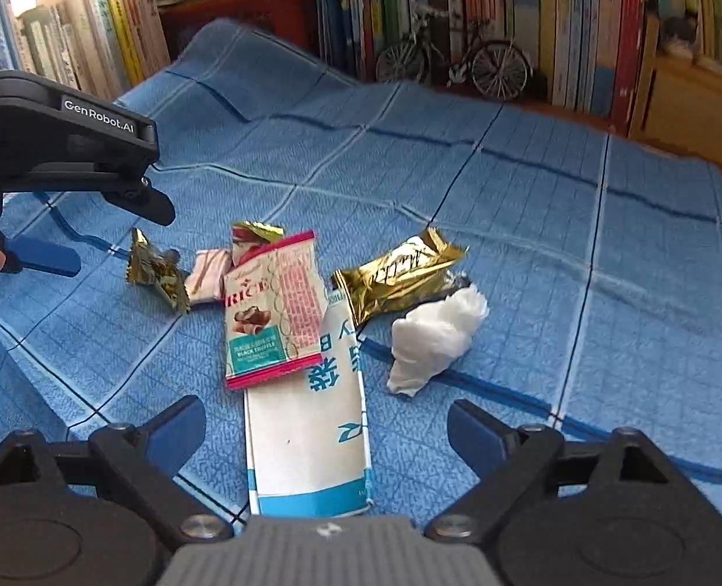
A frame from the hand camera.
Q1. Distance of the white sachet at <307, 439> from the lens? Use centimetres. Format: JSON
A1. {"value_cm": 19}

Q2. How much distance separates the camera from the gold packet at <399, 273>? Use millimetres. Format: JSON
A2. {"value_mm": 227}

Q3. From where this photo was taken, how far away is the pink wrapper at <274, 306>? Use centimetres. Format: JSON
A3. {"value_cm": 22}

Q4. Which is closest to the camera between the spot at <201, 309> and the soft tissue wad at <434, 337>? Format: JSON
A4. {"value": "soft tissue wad at <434, 337>"}

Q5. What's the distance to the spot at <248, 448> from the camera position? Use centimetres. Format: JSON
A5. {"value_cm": 19}

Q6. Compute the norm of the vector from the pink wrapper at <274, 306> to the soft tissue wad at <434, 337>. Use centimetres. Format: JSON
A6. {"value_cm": 8}

